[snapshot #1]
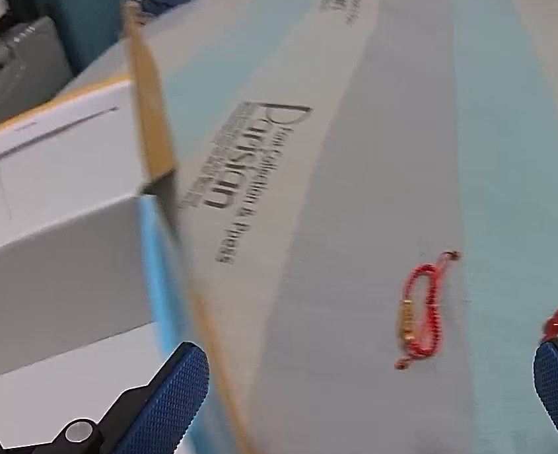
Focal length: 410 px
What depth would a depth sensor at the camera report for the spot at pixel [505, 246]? 30.5 centimeters
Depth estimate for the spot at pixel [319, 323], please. 28.5 centimeters
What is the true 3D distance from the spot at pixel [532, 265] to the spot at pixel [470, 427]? 15.2 centimeters
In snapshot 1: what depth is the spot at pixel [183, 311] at 21.8 centimeters
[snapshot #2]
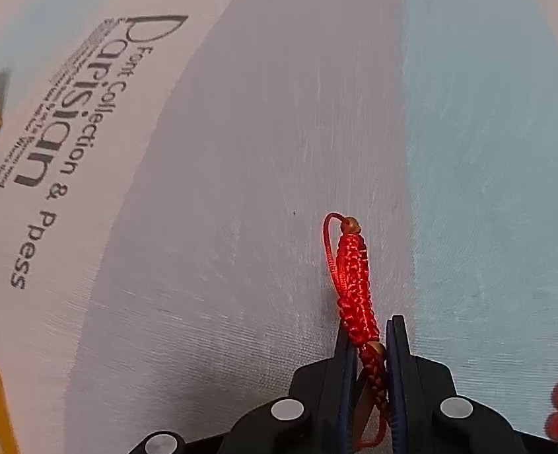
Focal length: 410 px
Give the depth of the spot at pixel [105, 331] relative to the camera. 16.5 centimeters
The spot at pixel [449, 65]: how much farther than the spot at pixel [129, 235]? 5.6 centimeters
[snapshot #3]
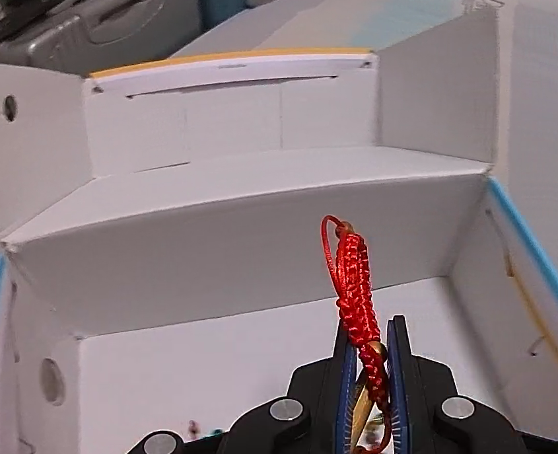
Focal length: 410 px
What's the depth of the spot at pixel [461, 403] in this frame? 7.2 centimeters
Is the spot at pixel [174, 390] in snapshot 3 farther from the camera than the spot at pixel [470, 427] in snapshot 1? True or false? true
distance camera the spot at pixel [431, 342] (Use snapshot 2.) 15.0 centimeters
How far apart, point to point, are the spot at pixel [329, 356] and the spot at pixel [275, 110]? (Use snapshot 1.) 34.0 centimeters
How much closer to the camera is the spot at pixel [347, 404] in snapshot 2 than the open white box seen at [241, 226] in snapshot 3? 16.7 centimeters
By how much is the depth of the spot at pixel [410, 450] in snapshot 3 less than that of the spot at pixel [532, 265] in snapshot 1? 22.0 centimeters
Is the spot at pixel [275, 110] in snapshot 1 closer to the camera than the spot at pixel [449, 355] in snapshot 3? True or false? false
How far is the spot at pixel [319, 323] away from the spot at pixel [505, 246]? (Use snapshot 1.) 17.2 centimeters
